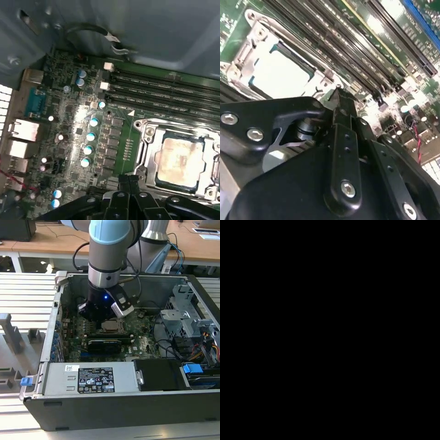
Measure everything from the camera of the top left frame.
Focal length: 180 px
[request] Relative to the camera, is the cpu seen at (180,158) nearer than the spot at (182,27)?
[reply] no
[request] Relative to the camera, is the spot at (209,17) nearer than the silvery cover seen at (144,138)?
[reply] yes
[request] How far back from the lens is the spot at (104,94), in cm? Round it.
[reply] 17 cm
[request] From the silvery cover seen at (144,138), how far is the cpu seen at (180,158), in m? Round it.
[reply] 0.04 m
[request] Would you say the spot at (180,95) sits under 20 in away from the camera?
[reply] yes
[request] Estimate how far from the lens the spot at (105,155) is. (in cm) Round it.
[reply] 19 cm
